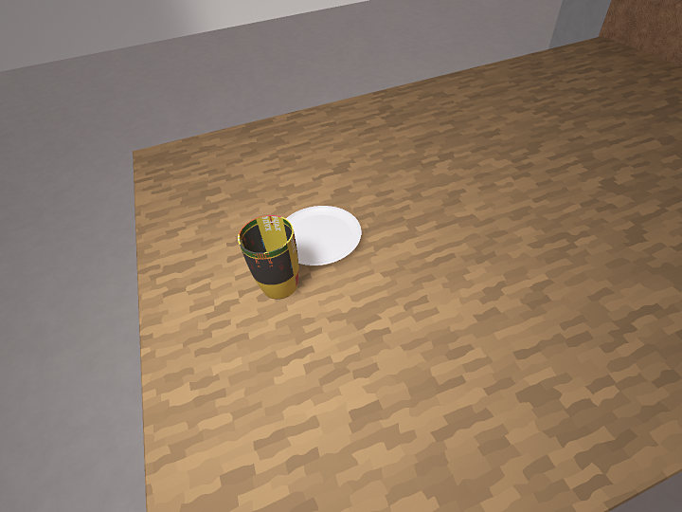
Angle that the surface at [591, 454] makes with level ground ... 0 degrees
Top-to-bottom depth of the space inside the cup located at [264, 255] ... 11.1cm
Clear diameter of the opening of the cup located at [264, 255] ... 7.6cm
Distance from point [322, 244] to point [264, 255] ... 17.9cm
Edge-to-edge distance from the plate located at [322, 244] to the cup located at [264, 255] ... 1.3cm
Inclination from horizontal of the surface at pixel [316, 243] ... 0 degrees
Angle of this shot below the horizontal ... 46 degrees
